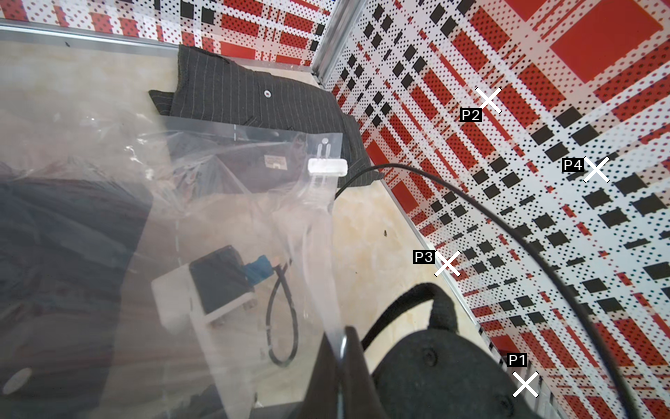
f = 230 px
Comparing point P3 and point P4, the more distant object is point P3.
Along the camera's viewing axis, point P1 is 41.0 cm out.
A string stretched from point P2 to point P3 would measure 30.6 cm.
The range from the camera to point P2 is 38.8 cm.
